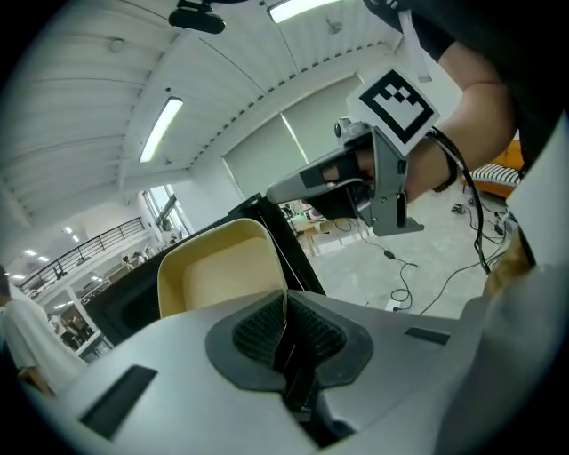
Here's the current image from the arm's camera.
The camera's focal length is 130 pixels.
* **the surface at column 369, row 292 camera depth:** 3.5 ft.
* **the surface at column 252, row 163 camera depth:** 9.7 ft.
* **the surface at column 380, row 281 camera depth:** 3.6 ft.
